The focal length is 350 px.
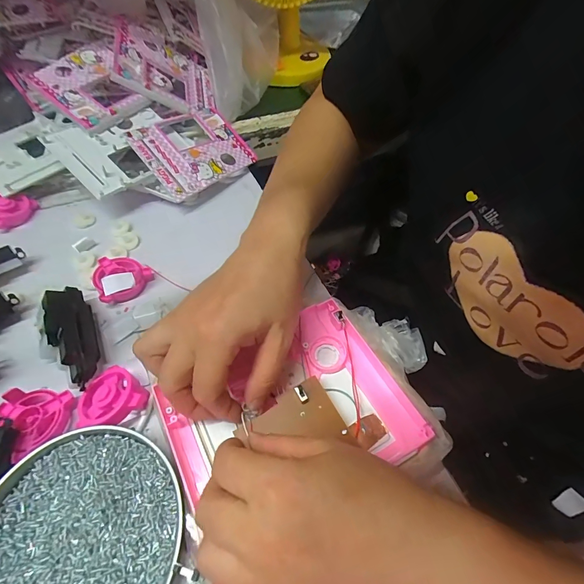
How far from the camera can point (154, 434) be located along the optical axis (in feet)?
0.923

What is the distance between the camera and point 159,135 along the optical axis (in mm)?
440

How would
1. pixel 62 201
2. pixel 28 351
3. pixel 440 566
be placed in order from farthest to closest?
pixel 62 201 > pixel 28 351 > pixel 440 566

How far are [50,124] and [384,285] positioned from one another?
1.685 ft

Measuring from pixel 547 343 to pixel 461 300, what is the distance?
0.069 m

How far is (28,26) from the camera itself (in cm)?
49.2

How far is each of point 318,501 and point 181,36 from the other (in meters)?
0.664

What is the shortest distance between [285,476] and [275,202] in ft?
0.624

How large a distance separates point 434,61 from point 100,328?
35.7 cm

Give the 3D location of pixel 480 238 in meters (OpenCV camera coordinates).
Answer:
(0.124, -0.035, 0.227)

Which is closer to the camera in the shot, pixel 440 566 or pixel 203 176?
pixel 440 566

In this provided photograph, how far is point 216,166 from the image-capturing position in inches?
17.55

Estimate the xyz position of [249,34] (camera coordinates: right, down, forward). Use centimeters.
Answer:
(-7.0, -42.0, 56.2)

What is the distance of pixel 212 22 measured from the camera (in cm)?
50.2

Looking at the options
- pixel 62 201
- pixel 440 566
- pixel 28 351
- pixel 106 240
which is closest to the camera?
pixel 440 566

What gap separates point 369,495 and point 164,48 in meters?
0.625

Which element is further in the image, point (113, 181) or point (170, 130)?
point (170, 130)

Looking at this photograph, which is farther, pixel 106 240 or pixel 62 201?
pixel 62 201

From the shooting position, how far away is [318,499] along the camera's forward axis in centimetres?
16.2

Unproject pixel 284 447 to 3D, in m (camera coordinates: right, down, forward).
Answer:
(-0.004, 0.095, 0.210)

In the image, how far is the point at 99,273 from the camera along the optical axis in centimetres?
35.5

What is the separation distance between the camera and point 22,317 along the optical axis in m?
0.341

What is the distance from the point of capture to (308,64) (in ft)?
2.144
